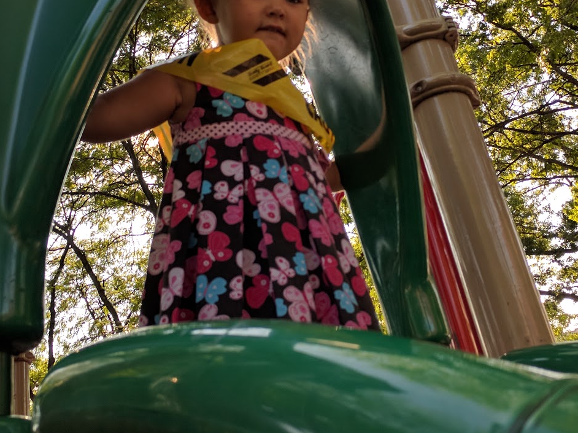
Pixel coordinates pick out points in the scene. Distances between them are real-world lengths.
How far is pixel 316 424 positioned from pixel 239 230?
2.30 feet

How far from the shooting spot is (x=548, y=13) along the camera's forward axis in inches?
309

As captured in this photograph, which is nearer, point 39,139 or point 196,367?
point 196,367

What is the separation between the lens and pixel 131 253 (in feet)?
22.9

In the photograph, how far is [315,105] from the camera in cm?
126

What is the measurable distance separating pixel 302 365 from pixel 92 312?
22.2 feet

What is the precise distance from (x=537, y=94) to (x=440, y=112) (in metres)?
7.55

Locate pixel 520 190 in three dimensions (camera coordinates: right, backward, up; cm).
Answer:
(281, -907, 31)

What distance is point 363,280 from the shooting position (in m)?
1.14

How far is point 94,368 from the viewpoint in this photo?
0.45m

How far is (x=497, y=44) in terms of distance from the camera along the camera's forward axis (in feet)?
27.0

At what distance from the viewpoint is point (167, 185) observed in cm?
115

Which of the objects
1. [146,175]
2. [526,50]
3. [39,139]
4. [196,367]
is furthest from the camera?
[526,50]

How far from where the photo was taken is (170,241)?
106 centimetres

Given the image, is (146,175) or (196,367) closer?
(196,367)

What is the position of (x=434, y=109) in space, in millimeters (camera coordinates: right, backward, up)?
(305, -1572, 226)

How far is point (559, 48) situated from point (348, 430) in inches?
301

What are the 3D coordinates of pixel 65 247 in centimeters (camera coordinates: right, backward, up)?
(-187, -653, -25)

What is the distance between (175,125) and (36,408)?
0.75 meters

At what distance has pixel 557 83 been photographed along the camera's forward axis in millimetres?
8347

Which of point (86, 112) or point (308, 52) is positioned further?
point (308, 52)

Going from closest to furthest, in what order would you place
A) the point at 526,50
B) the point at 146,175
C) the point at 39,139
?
the point at 39,139 < the point at 146,175 < the point at 526,50

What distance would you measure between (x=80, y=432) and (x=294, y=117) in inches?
32.3
